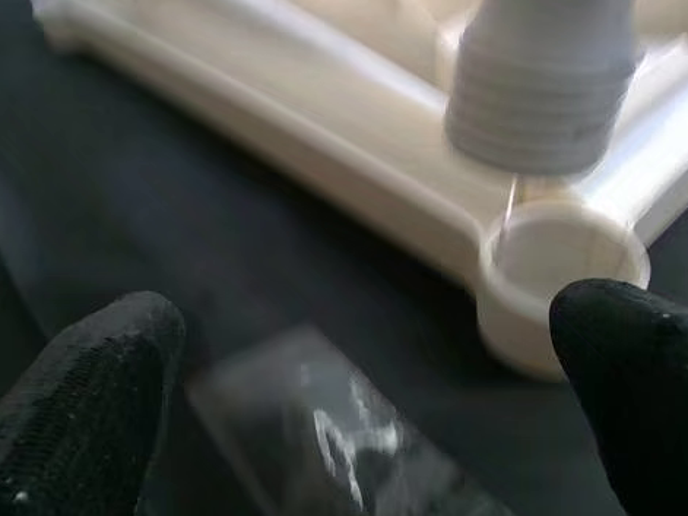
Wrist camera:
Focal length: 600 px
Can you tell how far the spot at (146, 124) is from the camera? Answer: It's roughly 36.4 centimeters from the lens.
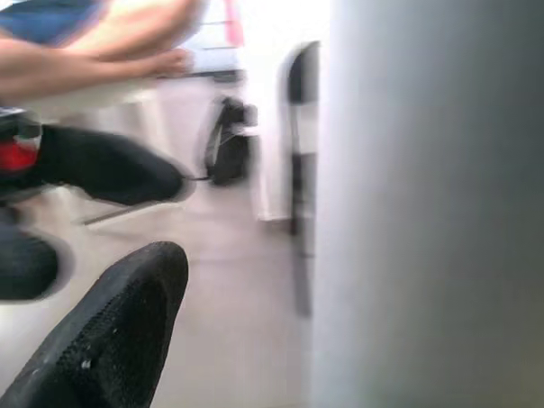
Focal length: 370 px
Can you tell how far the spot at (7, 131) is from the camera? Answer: It's roughly 14.4 centimeters from the lens.
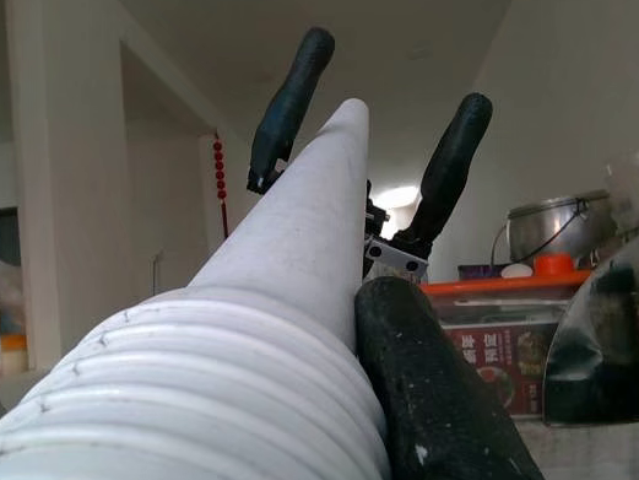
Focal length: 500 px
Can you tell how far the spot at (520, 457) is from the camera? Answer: It's roughly 6.8 centimeters from the lens.
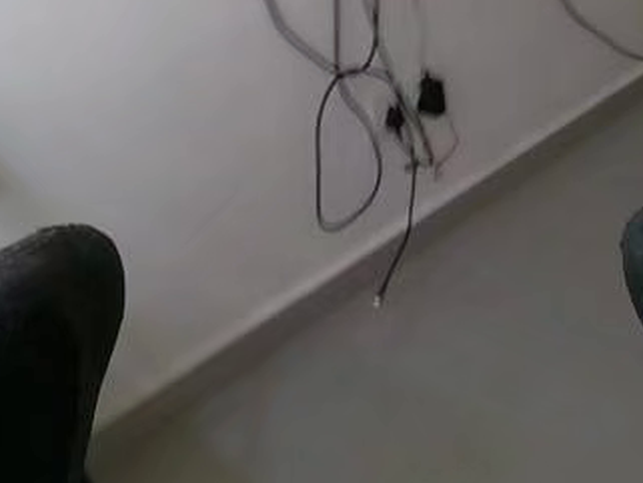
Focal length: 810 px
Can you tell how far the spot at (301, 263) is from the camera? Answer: It's roughly 121.9 centimeters from the lens.
